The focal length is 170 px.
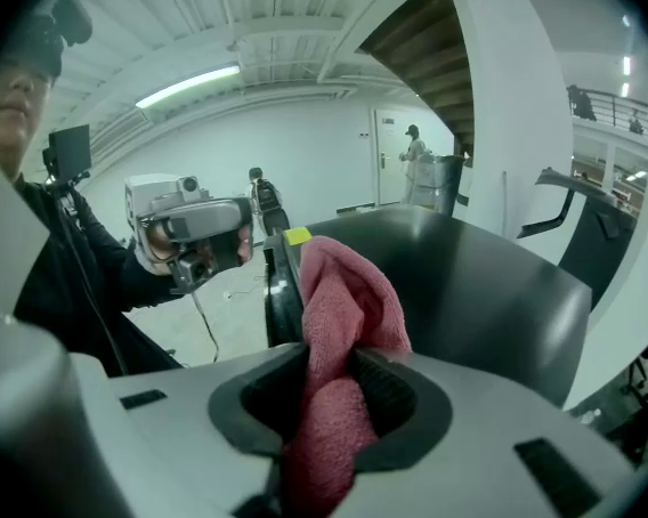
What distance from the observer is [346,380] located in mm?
90

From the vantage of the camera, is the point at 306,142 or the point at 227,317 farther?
the point at 306,142

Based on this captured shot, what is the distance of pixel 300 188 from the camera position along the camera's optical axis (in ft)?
10.17

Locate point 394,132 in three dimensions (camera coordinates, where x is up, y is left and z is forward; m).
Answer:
(2.694, -1.478, 3.028)

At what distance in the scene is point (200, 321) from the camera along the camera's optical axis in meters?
1.78

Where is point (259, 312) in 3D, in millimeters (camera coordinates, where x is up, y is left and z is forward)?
(-605, 738, 1867)

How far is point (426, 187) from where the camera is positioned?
2.07 meters

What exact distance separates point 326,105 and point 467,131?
2.38m

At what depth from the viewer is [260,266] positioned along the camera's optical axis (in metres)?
2.68

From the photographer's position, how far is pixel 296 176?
297.6cm

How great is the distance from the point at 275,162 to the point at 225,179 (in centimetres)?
93.4

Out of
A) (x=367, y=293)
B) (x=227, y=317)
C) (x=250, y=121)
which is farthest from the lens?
(x=250, y=121)

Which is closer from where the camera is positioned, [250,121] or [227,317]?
[227,317]

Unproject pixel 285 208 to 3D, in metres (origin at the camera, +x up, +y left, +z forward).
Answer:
(0.968, 0.731, 3.183)

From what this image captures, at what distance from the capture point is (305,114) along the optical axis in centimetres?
250.8

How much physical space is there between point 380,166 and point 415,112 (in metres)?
1.62

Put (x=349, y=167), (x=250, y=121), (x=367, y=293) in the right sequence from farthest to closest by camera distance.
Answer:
(x=349, y=167), (x=250, y=121), (x=367, y=293)

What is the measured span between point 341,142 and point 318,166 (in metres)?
0.65

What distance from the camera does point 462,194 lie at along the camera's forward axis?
1476mm

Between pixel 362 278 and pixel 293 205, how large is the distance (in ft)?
10.91

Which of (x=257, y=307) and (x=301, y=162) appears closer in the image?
(x=257, y=307)

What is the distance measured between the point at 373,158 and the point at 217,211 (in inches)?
151.35

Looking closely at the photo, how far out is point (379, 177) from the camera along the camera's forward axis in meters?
3.42
